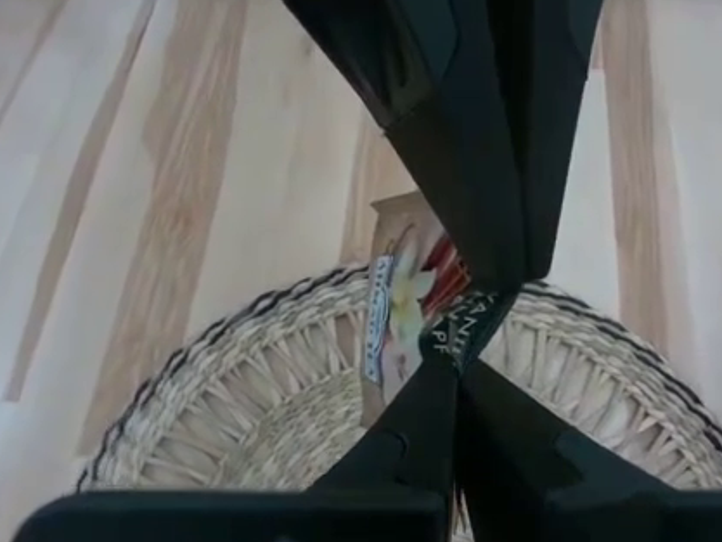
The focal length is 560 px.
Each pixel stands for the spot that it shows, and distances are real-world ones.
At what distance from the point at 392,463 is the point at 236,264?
30.9 centimetres

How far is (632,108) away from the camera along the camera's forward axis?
1.272ft

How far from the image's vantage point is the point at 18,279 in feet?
1.207

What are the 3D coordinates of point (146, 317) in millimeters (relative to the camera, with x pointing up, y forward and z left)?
(-28, 351, 130)

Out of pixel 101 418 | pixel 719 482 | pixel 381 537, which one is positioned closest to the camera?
pixel 381 537

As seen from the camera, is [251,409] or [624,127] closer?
[251,409]

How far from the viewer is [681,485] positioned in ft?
0.937

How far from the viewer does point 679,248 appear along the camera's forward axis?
34.3cm

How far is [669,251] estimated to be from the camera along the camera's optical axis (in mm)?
343

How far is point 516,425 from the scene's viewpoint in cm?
7.3

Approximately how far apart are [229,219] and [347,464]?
12.84 inches

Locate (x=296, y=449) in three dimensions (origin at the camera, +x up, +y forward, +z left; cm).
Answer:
(-9.8, 31.0, 3.5)

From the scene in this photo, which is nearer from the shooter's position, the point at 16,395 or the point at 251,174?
the point at 16,395

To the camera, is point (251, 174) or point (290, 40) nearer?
point (251, 174)

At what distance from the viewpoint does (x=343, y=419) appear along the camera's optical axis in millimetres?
315

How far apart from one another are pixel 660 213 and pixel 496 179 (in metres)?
0.317

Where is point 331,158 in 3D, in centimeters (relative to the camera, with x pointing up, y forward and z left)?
(7.7, 38.8, 1.9)

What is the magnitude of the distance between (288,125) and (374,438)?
1.173 feet

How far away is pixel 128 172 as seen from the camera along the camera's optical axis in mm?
395

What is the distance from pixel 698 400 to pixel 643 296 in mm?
67

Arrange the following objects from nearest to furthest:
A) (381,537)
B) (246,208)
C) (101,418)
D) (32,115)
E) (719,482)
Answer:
(381,537), (719,482), (101,418), (246,208), (32,115)

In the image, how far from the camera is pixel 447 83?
0.276 ft
